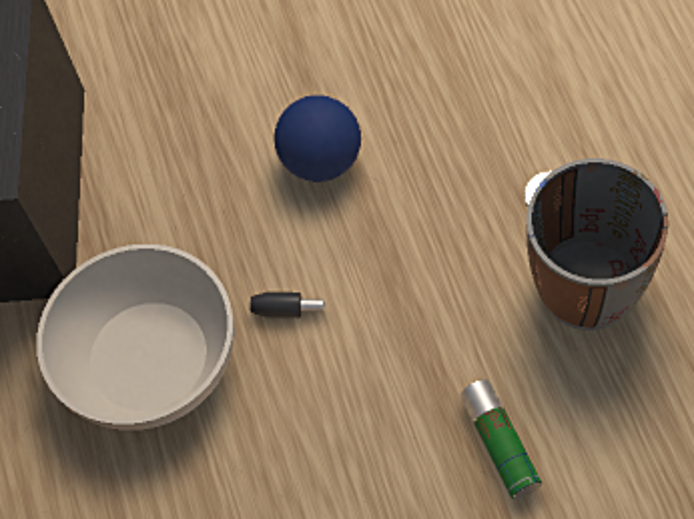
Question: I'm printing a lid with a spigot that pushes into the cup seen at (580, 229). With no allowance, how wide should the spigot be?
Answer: Around 5cm

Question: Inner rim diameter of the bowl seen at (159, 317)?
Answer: Around 8cm

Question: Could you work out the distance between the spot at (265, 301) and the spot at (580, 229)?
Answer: Around 14cm

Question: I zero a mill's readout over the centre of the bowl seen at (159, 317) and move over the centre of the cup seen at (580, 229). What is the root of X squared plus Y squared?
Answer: Around 19cm

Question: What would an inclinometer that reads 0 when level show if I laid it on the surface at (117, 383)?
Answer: Around 0°

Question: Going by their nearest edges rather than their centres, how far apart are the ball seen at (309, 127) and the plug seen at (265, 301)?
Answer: Around 5cm

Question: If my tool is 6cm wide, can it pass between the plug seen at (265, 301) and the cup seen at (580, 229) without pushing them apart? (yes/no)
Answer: Yes

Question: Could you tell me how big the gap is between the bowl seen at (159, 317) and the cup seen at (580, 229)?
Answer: Around 13cm

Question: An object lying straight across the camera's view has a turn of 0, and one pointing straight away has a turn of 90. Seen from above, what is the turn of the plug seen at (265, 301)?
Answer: Around 3°

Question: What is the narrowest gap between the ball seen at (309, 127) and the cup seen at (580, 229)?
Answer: Around 9cm

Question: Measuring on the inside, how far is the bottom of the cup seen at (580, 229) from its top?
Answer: Around 6cm

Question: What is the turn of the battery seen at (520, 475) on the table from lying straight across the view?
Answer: Around 67°

